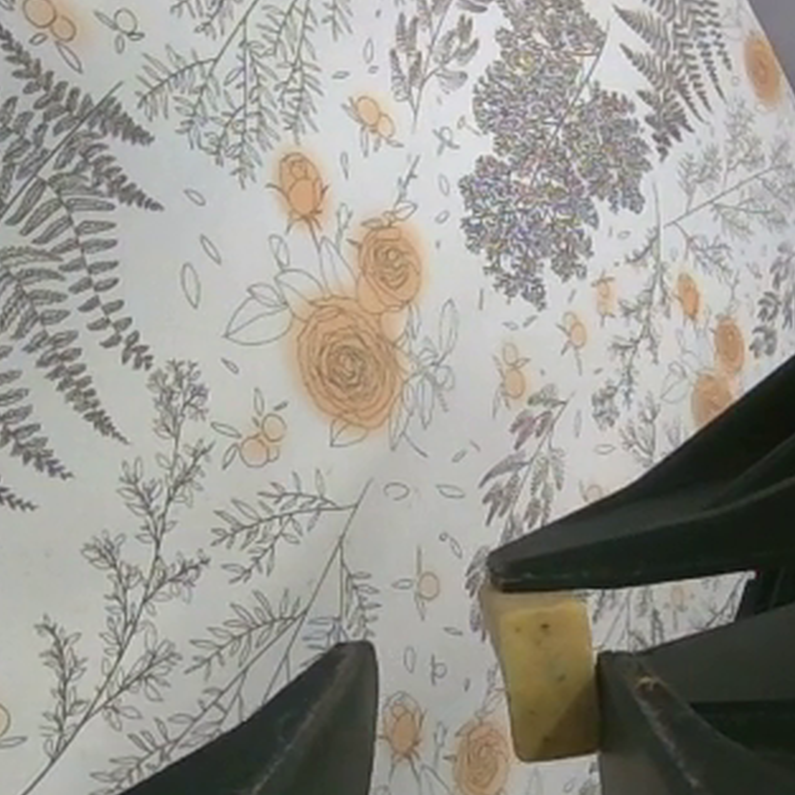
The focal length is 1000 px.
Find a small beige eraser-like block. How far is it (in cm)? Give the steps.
Location: (537, 628)
Endpoints: (532, 595), (559, 758)
Span in pixels = √((559 - 532)² + (758 - 595)²) = 165 px
Actual span ≈ 2.3 cm
Distance = focal length × actual span / span in pixels = 1000 × 2.3 / 165 = 13.9 cm
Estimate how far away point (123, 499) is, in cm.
25.9
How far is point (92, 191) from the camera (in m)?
0.260
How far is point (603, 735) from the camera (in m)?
0.134
